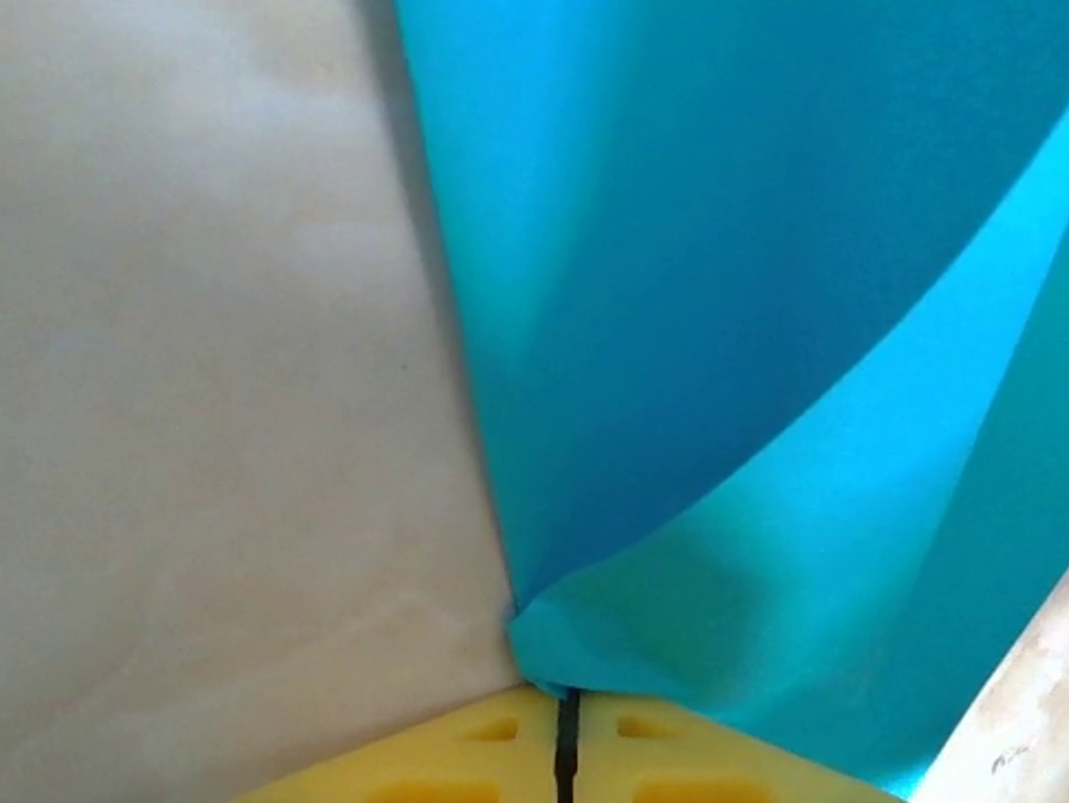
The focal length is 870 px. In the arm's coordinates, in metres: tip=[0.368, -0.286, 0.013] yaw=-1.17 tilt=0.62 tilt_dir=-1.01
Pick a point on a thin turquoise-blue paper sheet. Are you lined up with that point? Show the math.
Thin turquoise-blue paper sheet: at (785, 140)
Spot straight below the gripper: (564, 722)
Error right in the image ≈ 0.016 m
Error up in the image ≈ 0.060 m
Image right, in the arm's axes = (cos(yaw), sin(yaw)) = (cos(-1.17), sin(-1.17)) = (0.390, -0.921)
Image up, in the arm's axes = (-sin(yaw), cos(yaw)) = (0.921, 0.390)
Move = error right × image right + error up × image up = 0.016 × (0.390, -0.921) + 0.060 × (0.921, 0.390) = (0.062, 0.009) m
Goal = tip + move = (0.368, -0.286) + (0.062, 0.009) = (0.430, -0.277) m
Length of the move = √(0.062² + 0.009²) = 0.063 m
Lined up (within 0.02 m)? 0.063 ≥ 0.02, so no
